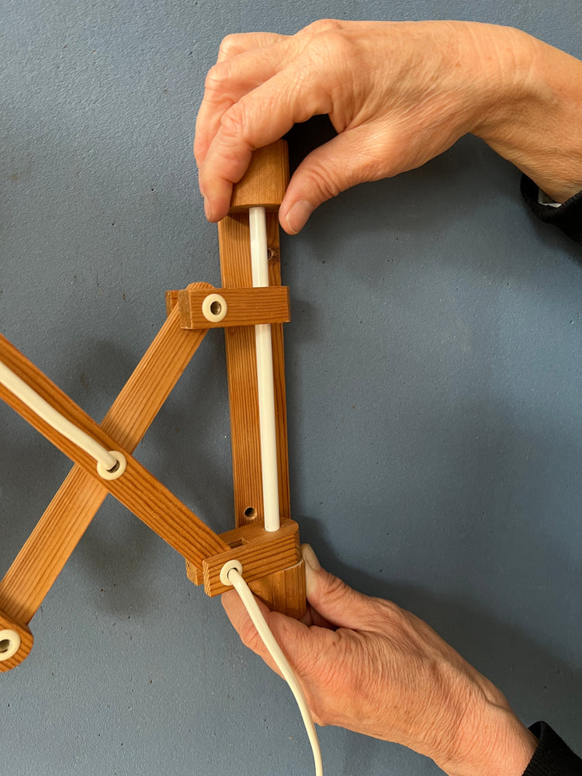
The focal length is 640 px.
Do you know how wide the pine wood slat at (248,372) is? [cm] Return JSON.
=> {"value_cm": 2.6}
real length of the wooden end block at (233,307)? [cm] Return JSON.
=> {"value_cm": 4.7}
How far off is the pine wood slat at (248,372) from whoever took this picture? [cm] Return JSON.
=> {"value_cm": 30.8}
